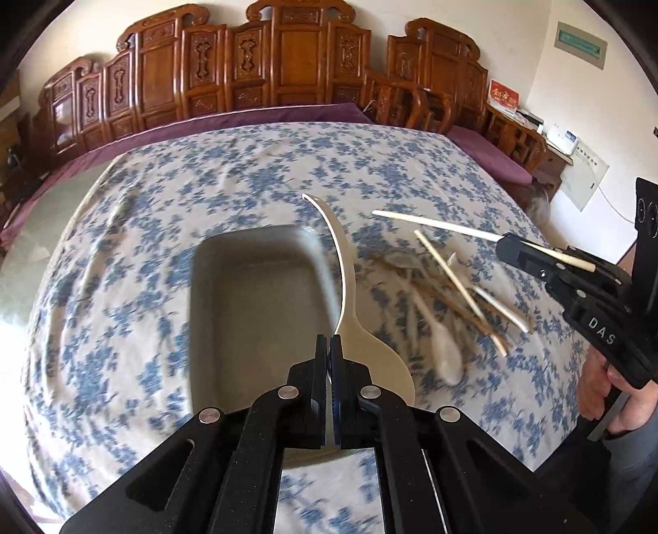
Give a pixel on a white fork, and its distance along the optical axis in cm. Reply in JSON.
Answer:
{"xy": [490, 296], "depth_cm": 27.8}

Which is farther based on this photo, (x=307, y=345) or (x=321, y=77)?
(x=321, y=77)

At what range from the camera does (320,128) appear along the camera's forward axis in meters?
0.550

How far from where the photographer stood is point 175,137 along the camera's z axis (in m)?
0.764

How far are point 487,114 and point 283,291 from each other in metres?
1.699

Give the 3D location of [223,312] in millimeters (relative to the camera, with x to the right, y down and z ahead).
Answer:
(-106, 33, 241)

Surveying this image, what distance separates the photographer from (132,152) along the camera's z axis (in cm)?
45.4

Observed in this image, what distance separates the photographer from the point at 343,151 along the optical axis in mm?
475

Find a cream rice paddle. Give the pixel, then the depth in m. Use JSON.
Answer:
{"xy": [350, 288], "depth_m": 0.153}

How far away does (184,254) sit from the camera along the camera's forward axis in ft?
0.922

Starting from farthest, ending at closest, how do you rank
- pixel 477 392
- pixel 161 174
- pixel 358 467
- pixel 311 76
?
pixel 311 76 > pixel 161 174 > pixel 477 392 > pixel 358 467

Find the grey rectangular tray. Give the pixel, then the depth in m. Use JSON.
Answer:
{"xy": [198, 312], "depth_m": 0.200}

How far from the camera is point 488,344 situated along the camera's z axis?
0.248 meters

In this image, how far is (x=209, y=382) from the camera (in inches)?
7.23

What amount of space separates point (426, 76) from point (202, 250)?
1.490m

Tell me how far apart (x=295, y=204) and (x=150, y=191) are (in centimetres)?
28.4

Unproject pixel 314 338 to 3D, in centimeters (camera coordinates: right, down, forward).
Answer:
(-1.4, 5.6, 23.7)

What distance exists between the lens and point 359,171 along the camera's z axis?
429mm

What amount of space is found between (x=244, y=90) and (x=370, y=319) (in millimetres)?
1230

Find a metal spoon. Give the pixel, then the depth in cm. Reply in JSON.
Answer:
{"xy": [401, 261], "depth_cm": 30.6}

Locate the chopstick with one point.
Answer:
[436,224]

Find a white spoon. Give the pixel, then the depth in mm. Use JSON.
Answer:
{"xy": [442, 353], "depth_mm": 231}

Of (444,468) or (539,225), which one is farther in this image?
(539,225)
